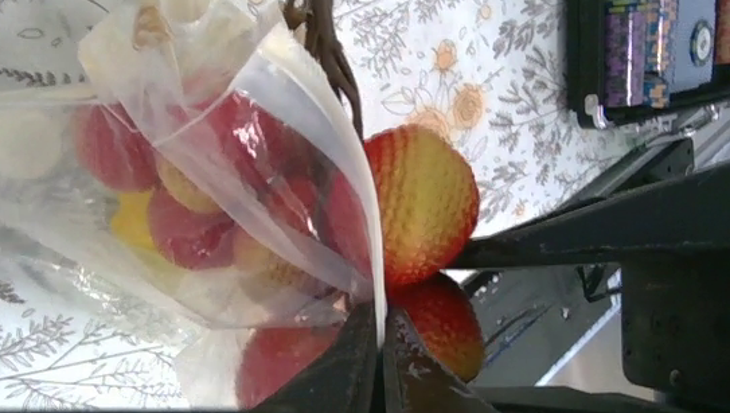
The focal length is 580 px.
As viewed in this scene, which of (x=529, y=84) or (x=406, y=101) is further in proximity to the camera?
(x=529, y=84)

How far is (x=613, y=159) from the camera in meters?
0.512

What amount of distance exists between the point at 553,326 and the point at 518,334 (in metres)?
0.045

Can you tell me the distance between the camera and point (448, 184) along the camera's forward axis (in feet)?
0.500

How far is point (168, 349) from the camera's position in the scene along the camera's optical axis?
298mm

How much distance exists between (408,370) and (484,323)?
1.177ft

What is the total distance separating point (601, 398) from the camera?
0.487 ft

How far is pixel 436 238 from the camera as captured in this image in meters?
0.150

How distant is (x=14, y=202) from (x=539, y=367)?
0.406 meters

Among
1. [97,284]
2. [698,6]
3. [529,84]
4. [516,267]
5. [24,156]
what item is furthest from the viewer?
[698,6]

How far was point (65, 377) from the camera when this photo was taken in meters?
0.271

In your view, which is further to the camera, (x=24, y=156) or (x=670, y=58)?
(x=670, y=58)

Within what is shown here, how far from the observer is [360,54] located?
0.342 metres

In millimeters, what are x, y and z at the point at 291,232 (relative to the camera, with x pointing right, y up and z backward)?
(-18, -6, -140)

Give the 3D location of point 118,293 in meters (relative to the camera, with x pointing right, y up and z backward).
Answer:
(-0.118, -0.042, -0.280)

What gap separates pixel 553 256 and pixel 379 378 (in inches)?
2.52

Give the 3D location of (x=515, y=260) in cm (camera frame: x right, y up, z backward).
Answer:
(3.8, -1.4, -14.4)

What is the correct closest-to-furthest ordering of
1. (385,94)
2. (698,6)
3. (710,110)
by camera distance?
(385,94) → (698,6) → (710,110)

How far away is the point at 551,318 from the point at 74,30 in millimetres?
404

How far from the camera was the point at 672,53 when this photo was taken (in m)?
0.468

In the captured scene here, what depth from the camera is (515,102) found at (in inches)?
16.75

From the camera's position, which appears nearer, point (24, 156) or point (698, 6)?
point (24, 156)
